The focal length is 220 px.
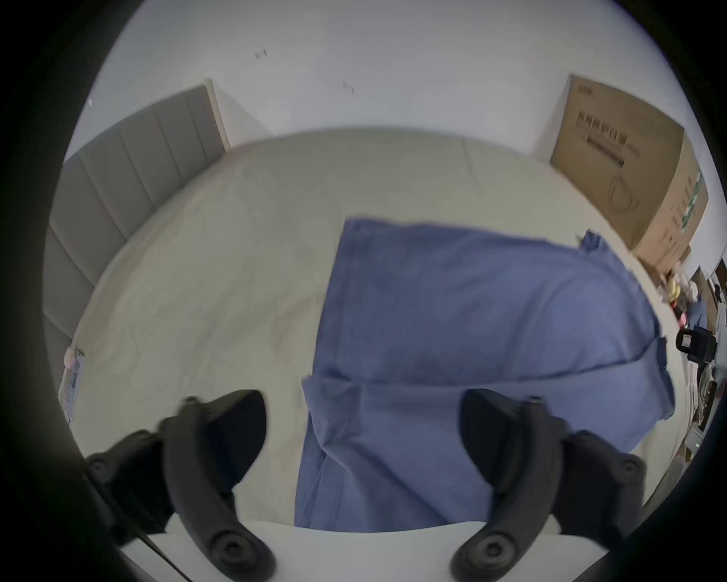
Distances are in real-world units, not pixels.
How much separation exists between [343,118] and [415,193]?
64.6 centimetres

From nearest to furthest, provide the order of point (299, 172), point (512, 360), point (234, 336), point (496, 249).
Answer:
point (512, 360) → point (234, 336) → point (496, 249) → point (299, 172)

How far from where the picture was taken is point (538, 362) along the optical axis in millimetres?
167

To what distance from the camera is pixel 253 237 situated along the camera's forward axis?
285 mm

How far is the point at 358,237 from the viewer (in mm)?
272

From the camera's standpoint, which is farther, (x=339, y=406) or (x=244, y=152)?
(x=244, y=152)

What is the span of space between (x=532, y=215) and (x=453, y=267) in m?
0.265

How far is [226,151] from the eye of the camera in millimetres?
719

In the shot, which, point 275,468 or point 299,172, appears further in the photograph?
point 299,172

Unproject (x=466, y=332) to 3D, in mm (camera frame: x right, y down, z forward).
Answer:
(100, 39, 192)

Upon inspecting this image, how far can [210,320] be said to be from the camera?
0.677 feet

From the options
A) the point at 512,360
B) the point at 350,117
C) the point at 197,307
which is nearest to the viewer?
the point at 512,360

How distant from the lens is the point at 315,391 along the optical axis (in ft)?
0.544

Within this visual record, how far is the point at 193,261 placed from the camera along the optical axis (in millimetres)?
266

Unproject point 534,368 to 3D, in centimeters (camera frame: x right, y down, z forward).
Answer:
(17.3, 7.8, 16.4)

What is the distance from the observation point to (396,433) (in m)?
0.145

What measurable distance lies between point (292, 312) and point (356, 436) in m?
0.132

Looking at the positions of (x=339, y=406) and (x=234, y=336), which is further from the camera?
(x=234, y=336)

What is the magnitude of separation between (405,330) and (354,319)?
0.163 ft

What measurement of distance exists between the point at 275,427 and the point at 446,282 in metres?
0.221

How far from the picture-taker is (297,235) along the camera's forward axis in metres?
0.280

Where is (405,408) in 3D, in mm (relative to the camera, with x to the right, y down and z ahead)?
(34, 95, 156)

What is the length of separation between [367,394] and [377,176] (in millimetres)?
380
